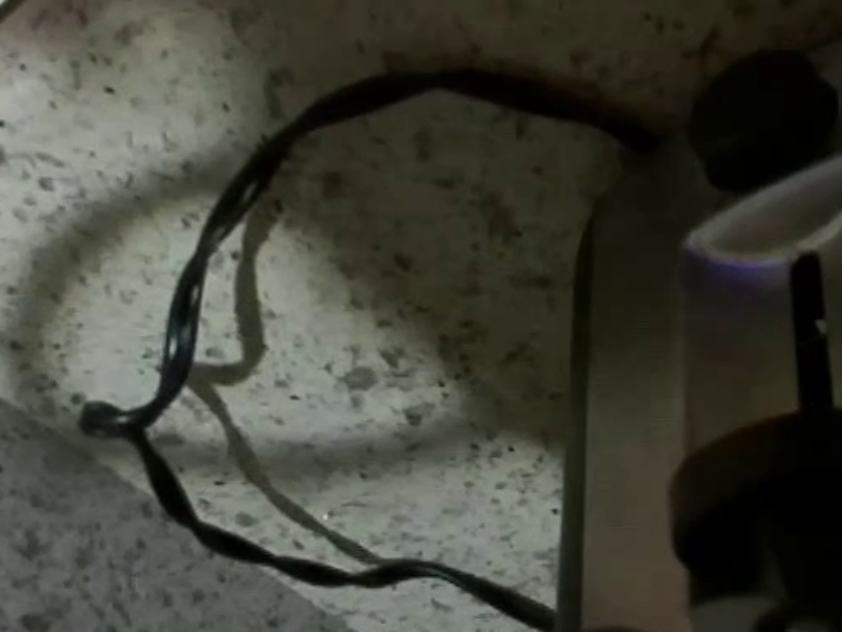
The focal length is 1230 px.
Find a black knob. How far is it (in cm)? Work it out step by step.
Pixel: (767, 106)
Opposite edges: (694, 152), (829, 84)
Size in the image = √((829 - 694)² + (152 - 84)²) = 151 px
True size ≈ 2.9 cm
Distance = focal length · true size / size in the image = 1230 · 2.9 / 151 = 23.6 cm
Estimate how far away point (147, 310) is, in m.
0.34
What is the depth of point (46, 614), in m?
0.36
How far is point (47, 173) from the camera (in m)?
0.31
